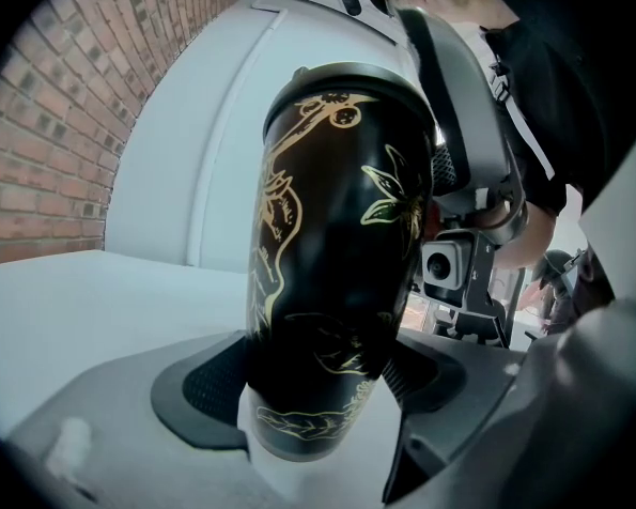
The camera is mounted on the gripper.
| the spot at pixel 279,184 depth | 6.8 centimetres |
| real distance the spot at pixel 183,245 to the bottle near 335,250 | 57.9 centimetres |
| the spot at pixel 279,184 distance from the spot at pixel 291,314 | 5.9 centimetres |
